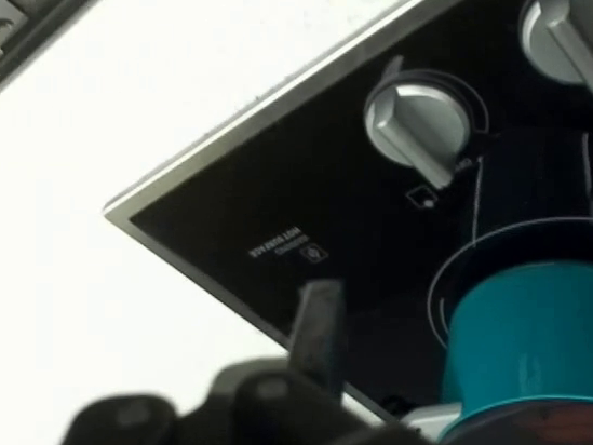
Does the camera see the cooktop near x=291, y=217 at a greater distance than the pot near x=571, y=334? (yes/no) -> Yes
Give me the range from the camera to pixel x=317, y=86. No need to be exact. -> 32 centimeters
Do you think pixel x=253, y=204 or pixel x=366, y=56 is closer to the camera? -> Pixel x=366, y=56
Could you check if pixel x=536, y=359 is closer to the camera than 24 centimeters? (yes/no) -> No
Does pixel x=354, y=131 lie farther from the camera than pixel x=463, y=288? (yes/no) -> No
Is pixel x=484, y=364 more than 20 centimeters from where the picture was taken? (yes/no) -> Yes
Not the pixel distance, the real one: how far is the pot near x=571, y=334 from the cooktop near x=291, y=217? No need to be exact. -> 14 centimeters
Let me check the distance from pixel x=354, y=131 to pixel x=484, y=364. No need to be exact. -> 11 centimeters
